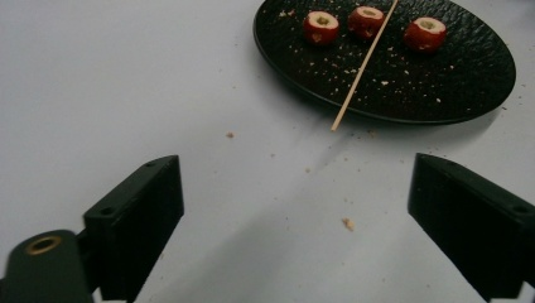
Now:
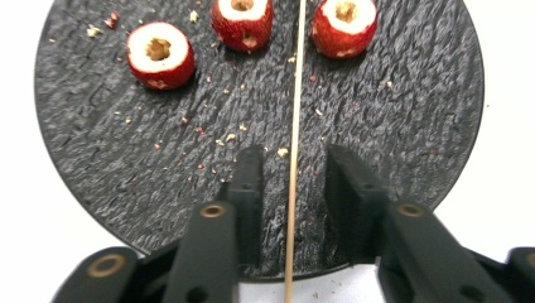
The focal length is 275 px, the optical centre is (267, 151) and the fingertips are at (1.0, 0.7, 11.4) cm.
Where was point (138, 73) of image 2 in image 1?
[310, 28]
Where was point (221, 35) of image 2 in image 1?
[354, 26]
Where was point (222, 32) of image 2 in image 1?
[356, 23]
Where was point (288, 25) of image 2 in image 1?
[388, 36]
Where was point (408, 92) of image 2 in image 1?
[464, 72]
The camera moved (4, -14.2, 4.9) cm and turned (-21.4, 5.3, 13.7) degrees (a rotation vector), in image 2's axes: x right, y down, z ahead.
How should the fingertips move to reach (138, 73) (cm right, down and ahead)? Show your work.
Match in image 1: (310, 28)
Lens distortion: small
Without the rotation = (310, 28) rotated by (21.4, -5.3, -13.7) degrees = (239, -133)
Disparity in y = -133 - 73 = -206 px
Pixels from centre = -133 - 151 = -284 px
Depth = (focal length * move down - pixels from centre * move ahead) / disparity = (275 * (-14.2) - (-284) * 4.9) / (-206) = (-3905 - (-1391.6)) / (-206) = -2513.4 / (-206) = 12.2 cm
Right of the camera = (x - centre x) * depth / focal length = (138 - 267) * 12.2 / 275 = -5.7 cm
Down from the camera = (y - centre y) * depth / focal length = (73 - 151) * 12.2 / 275 = -3.5 cm
From the fingertips = (right, down, depth) - fingertips = (-5.7, -3.5, 12.2) - (1.0, 0.7, 11.4) = (-6.7, -4.2, 0.8) cm
Would closing now pinch that exact spot? no
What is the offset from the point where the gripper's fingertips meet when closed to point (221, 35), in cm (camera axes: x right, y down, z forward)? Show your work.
Match in image 1: (354, 26)
Lens distortion: small
Without the rotation = (354, 26) rotated by (21.4, -5.3, -13.7) degrees = (294, -148)
Disparity in y = -148 - 35 = -183 px
Pixels from centre = -148 - 151 = -299 px
Depth = (focal length * move down - pixels from centre * move ahead) / disparity = (275 * (-14.2) - (-299) * 4.9) / (-183) = (-3905 - (-1465.1)) / (-183) = -2439.9 / (-183) = 13.3 cm
Right of the camera = (x - centre x) * depth / focal length = (221 - 267) * 13.3 / 275 = -2.2 cm
Down from the camera = (y - centre y) * depth / focal length = (35 - 151) * 13.3 / 275 = -5.6 cm
From the fingertips = (right, down, depth) - fingertips = (-2.2, -5.6, 13.3) - (1.0, 0.7, 11.4) = (-3.2, -6.3, 1.9) cm
Would closing now pinch that exact spot? no
